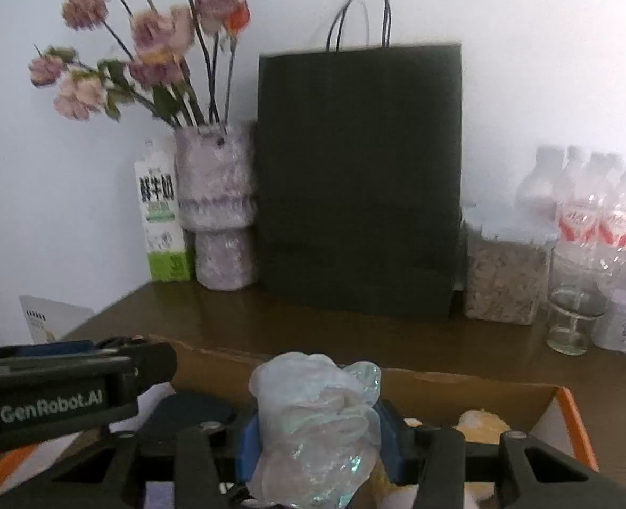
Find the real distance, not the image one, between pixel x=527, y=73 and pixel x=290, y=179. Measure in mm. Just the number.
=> 348
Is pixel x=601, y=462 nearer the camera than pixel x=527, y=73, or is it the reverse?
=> pixel x=601, y=462
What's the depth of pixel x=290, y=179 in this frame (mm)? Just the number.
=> 485
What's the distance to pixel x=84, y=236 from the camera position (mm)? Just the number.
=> 822
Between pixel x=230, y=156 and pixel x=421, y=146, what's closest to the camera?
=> pixel x=421, y=146
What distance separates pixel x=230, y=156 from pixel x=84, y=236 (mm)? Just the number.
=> 535
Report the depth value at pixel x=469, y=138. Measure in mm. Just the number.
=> 495
